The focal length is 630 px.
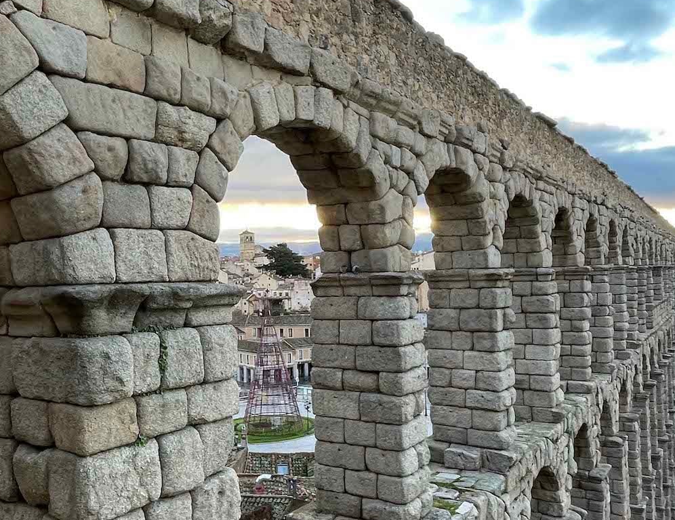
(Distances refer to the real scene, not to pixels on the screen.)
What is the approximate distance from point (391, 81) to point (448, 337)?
3.66 meters

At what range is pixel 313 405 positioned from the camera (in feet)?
22.2

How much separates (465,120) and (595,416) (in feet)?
24.6

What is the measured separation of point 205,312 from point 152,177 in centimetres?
91

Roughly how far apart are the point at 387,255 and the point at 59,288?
3718 mm

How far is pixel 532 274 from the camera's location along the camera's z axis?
35.4ft

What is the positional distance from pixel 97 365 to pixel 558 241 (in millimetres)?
11632

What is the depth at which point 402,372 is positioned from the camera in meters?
6.28

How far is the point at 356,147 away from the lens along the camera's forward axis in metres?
6.04

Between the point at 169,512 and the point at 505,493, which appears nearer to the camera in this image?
the point at 169,512

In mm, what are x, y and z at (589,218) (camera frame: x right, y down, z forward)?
(5928, -968, 14889)

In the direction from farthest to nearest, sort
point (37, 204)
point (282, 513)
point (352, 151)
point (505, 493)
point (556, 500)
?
point (282, 513) > point (556, 500) > point (505, 493) > point (352, 151) > point (37, 204)

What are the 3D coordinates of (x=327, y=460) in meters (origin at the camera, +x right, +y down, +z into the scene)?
(-0.10, 2.11, 6.61)

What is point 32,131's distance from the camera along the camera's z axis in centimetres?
325

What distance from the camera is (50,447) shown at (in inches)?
136

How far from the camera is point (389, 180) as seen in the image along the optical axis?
6.51 meters

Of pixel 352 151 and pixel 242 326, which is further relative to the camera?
pixel 242 326

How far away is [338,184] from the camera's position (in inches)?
254

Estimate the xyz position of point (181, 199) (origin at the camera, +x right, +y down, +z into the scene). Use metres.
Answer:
(-0.99, -0.38, 4.01)

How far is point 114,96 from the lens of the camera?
12.1ft

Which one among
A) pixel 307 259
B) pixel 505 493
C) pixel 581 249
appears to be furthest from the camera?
pixel 307 259

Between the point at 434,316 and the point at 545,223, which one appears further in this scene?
the point at 545,223

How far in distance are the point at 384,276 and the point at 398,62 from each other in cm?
243
